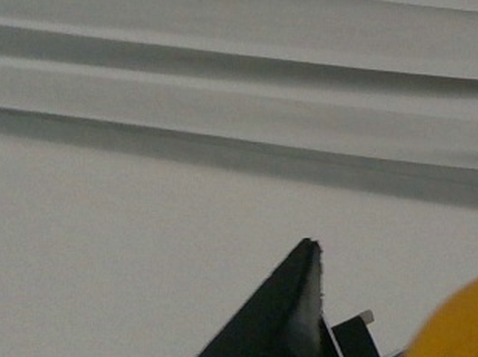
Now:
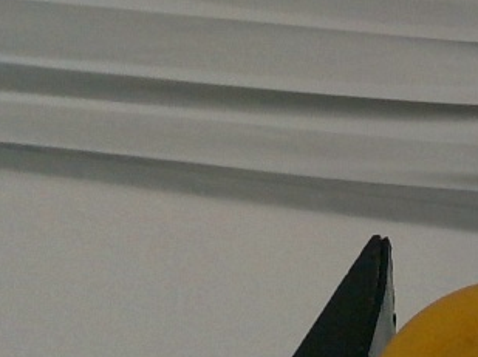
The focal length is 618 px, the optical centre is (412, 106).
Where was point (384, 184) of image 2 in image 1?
[413, 163]
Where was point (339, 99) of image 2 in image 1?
[372, 74]
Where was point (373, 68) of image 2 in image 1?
[408, 42]
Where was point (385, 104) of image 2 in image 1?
[419, 80]
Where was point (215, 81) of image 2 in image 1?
[247, 53]
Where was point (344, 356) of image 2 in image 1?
on the gripper
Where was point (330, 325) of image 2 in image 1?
on the gripper
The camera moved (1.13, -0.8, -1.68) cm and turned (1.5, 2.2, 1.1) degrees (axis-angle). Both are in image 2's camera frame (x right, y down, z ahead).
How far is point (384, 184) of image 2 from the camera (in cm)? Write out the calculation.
Match in image 1: (413, 163)
Lens distortion: small
With the camera's turn undone = (413, 163) rotated by (-1.5, -2.2, -1.1) degrees = (390, 180)
Shift in x = 390 - 384 = 6 px, too small to triangulate
Depth by eye ≈ 88.5 cm
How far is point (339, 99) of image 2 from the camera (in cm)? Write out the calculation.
Match in image 1: (372, 74)
Lens distortion: small
With the camera's turn undone = (372, 74) rotated by (-1.5, -2.2, -1.1) degrees = (348, 91)
Shift in x = 348 - 339 = 9 px, too small to triangulate
Depth by eye ≈ 66.5 cm
